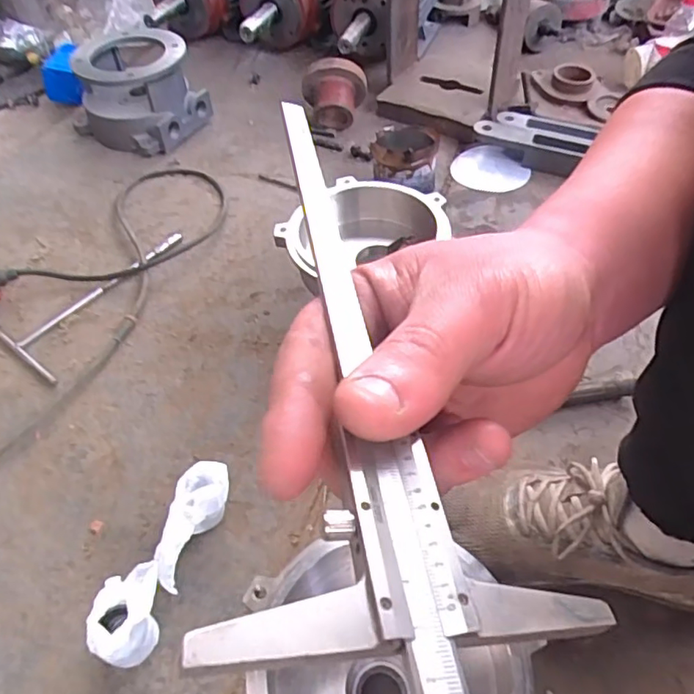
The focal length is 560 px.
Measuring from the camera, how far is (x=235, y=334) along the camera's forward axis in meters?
0.743

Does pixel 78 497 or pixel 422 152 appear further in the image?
pixel 422 152

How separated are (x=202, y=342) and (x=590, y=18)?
1.109 meters

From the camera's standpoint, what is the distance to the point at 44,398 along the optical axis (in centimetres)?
68.8

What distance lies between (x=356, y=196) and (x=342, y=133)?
328 millimetres

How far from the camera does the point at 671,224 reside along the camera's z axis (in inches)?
10.27

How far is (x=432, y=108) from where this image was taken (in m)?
1.007

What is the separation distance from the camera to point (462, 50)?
3.772ft

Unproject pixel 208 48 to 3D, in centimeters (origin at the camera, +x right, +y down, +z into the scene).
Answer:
(-30.3, -65.6, 123.7)

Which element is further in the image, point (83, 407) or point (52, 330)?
point (52, 330)

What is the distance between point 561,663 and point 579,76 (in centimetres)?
99.9

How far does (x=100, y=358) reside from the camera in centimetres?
72.1

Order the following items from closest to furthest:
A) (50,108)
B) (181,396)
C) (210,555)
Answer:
(210,555)
(181,396)
(50,108)

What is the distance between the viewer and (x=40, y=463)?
0.638 m

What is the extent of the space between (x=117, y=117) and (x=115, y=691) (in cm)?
87.9

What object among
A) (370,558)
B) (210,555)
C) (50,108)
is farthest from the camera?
(50,108)

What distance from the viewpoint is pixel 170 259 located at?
828 mm

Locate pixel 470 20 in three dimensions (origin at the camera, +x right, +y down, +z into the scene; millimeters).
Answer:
(283, -747, 1292)

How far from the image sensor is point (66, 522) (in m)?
0.594

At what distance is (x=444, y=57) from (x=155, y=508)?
1.003 metres

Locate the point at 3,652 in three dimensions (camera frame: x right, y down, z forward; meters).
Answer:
(-0.316, 0.281, 0.519)

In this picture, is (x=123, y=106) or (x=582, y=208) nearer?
(x=582, y=208)

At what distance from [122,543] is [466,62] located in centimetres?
103.8
